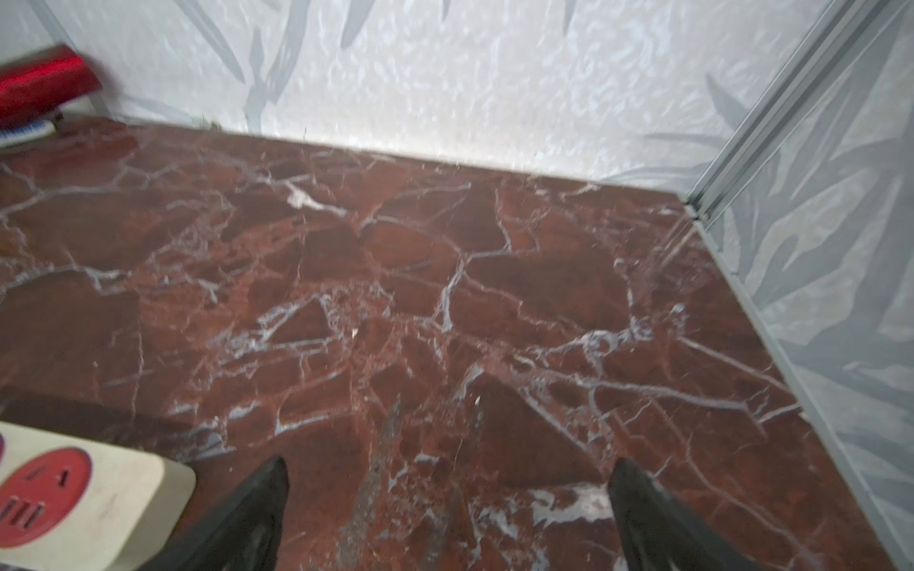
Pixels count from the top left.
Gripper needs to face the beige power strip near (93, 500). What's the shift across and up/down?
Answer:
left 16.4 centimetres, down 6.0 centimetres
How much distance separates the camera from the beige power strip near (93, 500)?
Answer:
14.8 centimetres
